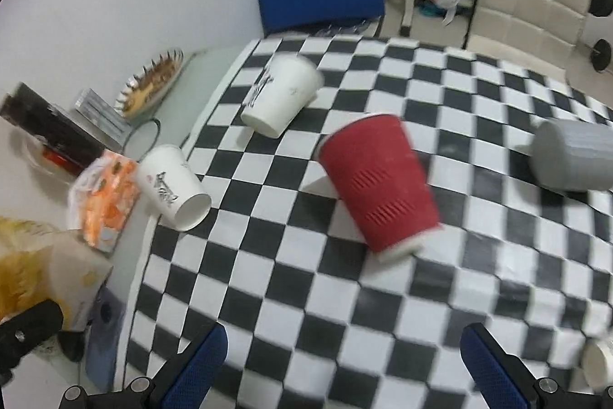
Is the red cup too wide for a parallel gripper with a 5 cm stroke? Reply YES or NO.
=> YES
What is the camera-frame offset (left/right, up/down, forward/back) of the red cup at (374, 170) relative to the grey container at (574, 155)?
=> left by 20.5 cm, down by 3.0 cm, forward by 1.4 cm
